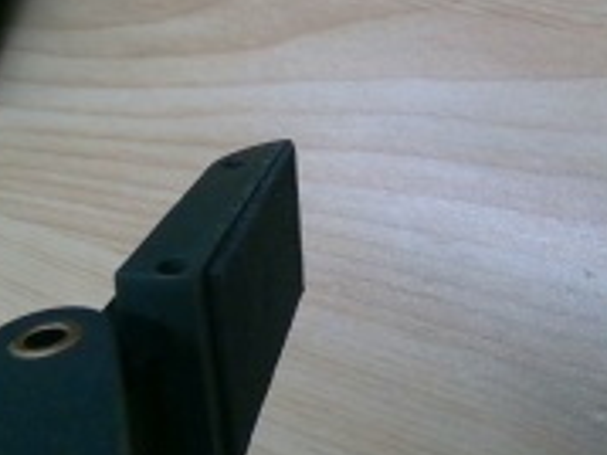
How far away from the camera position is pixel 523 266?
149 mm

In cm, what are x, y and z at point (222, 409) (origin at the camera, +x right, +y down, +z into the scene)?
(-0.8, 1.8, 8.0)

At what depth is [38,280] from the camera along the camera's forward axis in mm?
194

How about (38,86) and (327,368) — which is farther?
(38,86)

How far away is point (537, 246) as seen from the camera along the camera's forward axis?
0.15 m

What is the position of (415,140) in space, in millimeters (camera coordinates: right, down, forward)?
(27, -20, 172)

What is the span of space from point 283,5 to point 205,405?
6.06 inches

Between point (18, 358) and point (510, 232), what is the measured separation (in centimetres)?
10.7

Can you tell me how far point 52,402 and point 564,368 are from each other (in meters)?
0.10

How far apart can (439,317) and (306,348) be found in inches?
1.13

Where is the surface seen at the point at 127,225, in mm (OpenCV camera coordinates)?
(-41, -1, 192)

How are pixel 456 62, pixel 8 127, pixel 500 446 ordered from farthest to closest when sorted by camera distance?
pixel 8 127 > pixel 456 62 > pixel 500 446

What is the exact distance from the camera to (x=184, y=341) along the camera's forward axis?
0.247 ft

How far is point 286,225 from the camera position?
0.10 metres

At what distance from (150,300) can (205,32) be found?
153 mm

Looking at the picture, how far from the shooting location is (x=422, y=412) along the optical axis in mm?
145

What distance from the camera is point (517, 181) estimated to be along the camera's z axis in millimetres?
158

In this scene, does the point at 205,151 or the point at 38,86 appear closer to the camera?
the point at 205,151

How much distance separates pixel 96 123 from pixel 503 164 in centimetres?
11.3

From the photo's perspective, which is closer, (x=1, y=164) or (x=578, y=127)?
(x=578, y=127)

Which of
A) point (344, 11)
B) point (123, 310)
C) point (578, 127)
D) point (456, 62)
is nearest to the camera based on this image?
point (123, 310)

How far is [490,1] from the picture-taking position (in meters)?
0.18

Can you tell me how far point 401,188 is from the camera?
16.8 cm
